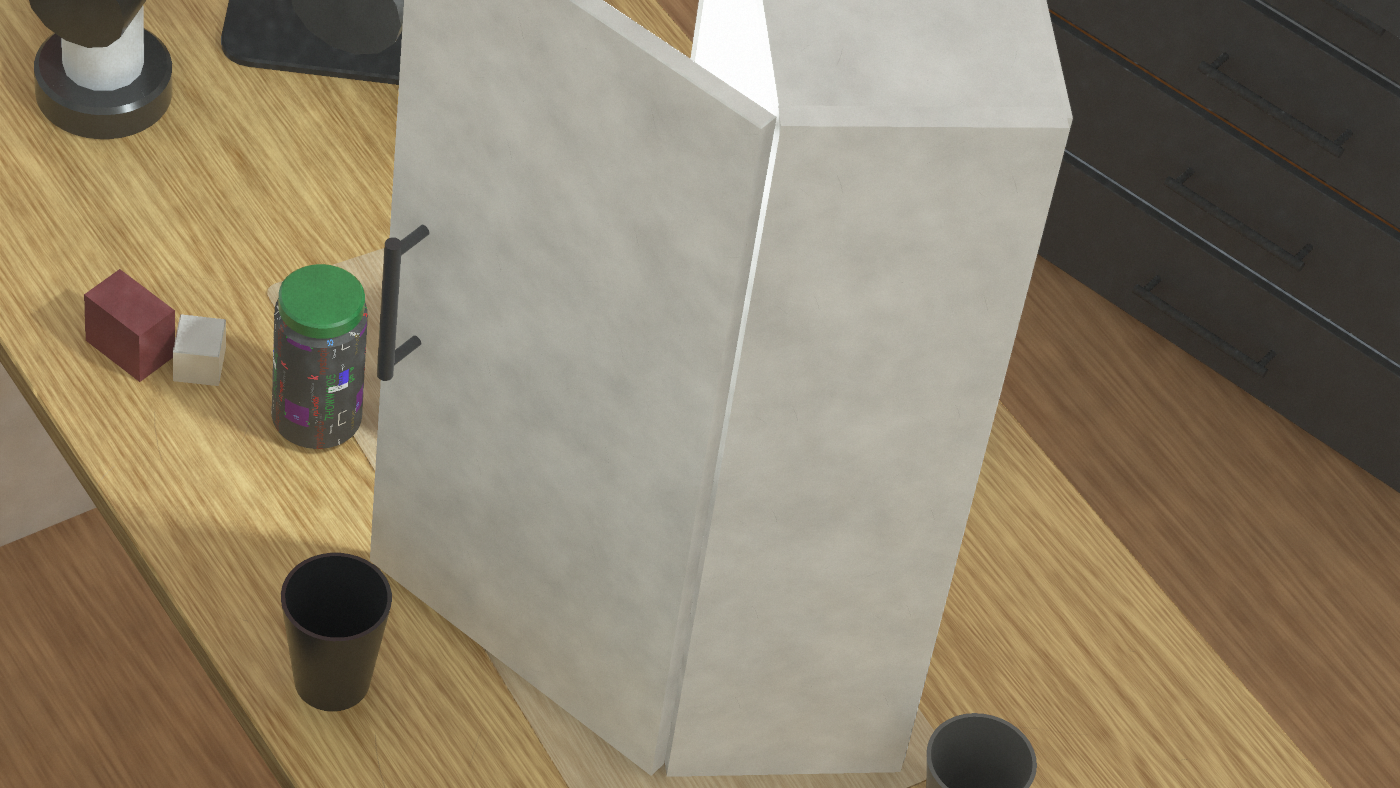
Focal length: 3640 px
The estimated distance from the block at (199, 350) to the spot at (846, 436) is 0.63m.
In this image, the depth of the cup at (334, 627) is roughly 2.53m.
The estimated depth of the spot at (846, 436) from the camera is 2.24m.
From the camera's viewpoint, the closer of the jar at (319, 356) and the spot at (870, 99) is the spot at (870, 99).
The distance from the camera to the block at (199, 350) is 2.67m.
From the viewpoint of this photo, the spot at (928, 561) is 2.35m away.
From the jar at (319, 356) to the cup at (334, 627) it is 0.20m.
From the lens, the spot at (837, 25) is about 2.08m away.
